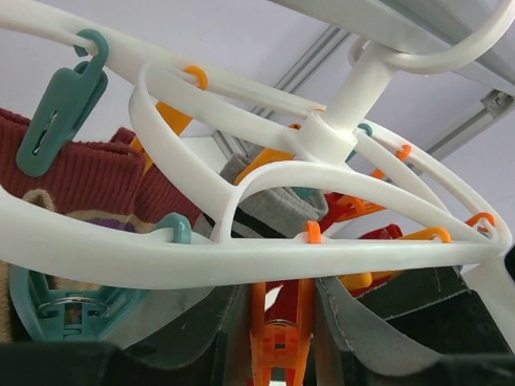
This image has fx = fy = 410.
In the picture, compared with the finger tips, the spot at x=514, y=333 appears lower.
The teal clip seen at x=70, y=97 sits 10.4 centimetres from the gripper's fingertips.
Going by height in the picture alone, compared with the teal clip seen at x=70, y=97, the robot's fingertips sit lower.
